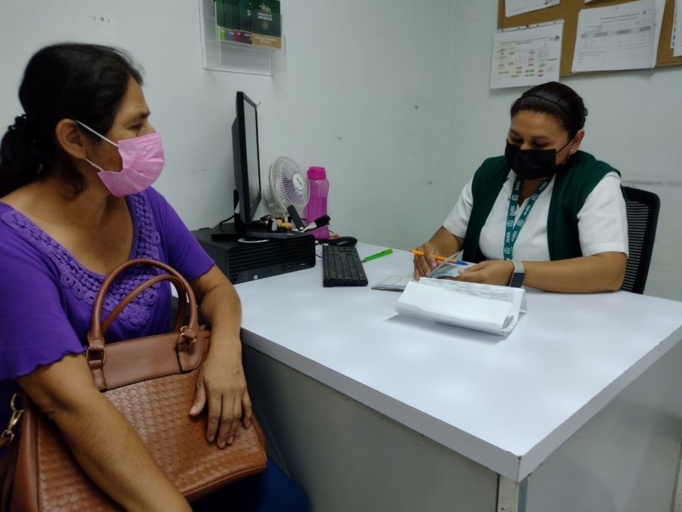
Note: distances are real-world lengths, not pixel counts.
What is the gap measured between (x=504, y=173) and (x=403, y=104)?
0.98m

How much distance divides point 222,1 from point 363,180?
1019 mm

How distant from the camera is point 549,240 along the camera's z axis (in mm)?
1414

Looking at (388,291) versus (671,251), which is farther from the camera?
(671,251)

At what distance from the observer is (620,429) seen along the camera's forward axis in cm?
88

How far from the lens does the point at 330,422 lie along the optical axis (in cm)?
88

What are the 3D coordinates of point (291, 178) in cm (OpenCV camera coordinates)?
(-19, -30, 179)

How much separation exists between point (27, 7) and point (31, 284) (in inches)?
39.1

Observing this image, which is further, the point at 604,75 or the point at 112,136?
the point at 604,75

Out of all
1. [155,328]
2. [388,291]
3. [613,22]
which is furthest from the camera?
[613,22]

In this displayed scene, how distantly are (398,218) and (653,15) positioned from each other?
1.40m

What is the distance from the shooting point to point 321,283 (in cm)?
135

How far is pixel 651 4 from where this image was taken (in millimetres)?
1907

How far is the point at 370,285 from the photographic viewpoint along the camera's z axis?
1.32 m

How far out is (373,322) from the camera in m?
1.04

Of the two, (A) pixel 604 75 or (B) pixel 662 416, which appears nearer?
(B) pixel 662 416

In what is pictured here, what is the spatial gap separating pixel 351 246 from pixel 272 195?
38 centimetres

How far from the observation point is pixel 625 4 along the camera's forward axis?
6.44 feet

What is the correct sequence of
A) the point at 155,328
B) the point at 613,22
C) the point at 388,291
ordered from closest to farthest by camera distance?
the point at 155,328, the point at 388,291, the point at 613,22

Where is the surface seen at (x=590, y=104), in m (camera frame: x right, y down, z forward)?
(1.16, -0.70, 2.15)

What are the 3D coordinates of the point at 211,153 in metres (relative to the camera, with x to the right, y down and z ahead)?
(-0.48, -0.38, 1.74)

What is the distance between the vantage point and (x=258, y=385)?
1.08 m

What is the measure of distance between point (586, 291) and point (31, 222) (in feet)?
4.11
